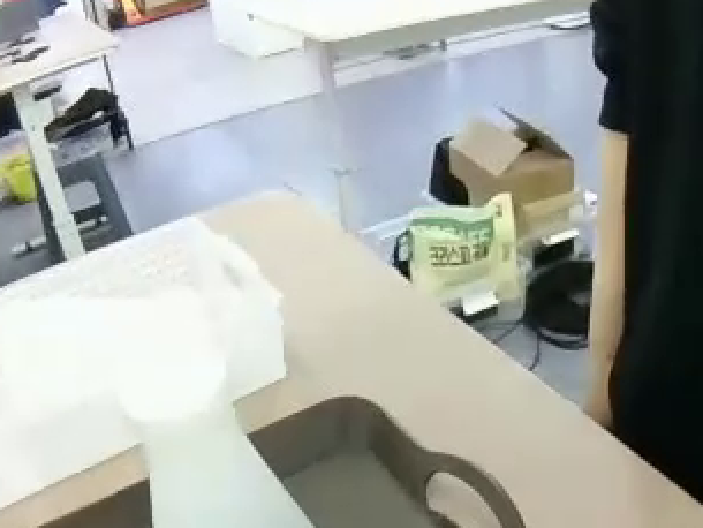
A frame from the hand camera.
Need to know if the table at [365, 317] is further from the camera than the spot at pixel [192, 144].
no

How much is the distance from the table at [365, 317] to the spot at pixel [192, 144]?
3.48 meters

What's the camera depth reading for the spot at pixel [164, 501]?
0.36 meters

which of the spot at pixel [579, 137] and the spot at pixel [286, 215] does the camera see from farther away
the spot at pixel [579, 137]

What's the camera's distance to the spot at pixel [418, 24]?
1.87 meters

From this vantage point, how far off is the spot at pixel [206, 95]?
4.81 meters

